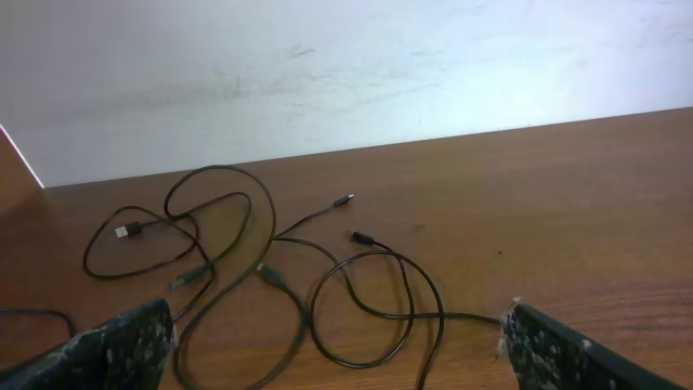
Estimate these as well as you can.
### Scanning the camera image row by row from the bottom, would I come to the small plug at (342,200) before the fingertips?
no

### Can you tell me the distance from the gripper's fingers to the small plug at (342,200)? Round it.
38 centimeters

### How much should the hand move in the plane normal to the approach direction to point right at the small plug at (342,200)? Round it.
left by 1 centimeter; down by 14 centimeters

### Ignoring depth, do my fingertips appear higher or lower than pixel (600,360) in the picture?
higher

